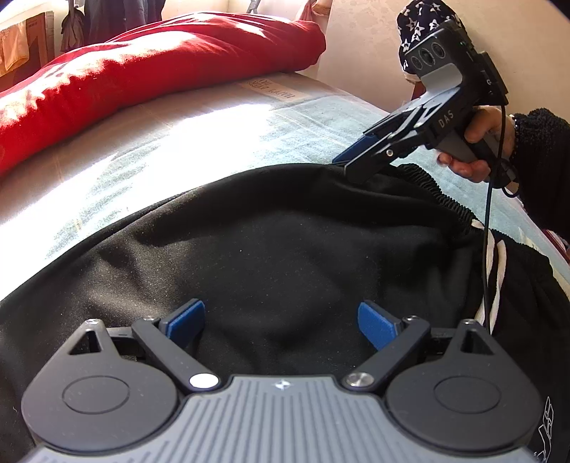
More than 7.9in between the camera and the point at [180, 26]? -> yes
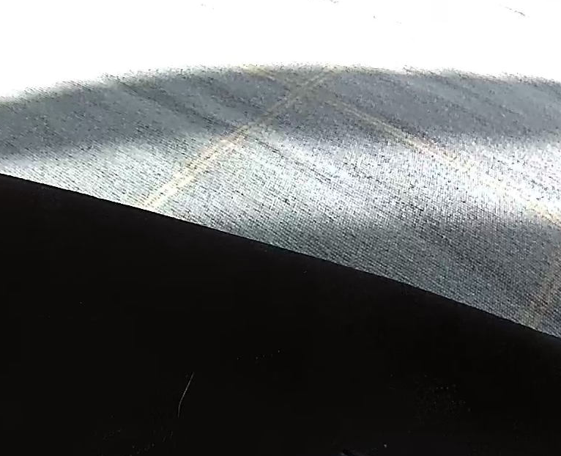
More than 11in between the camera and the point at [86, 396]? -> no
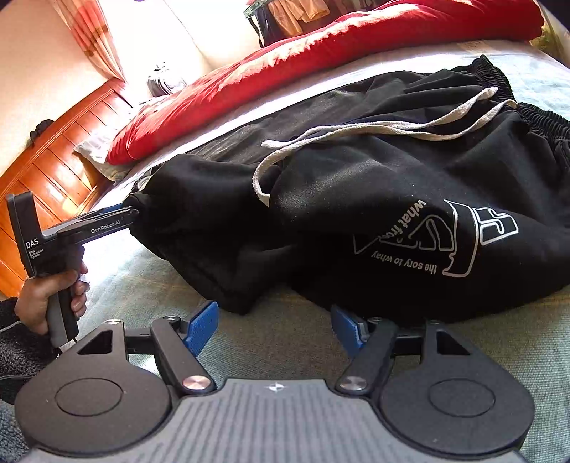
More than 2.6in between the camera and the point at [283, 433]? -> no
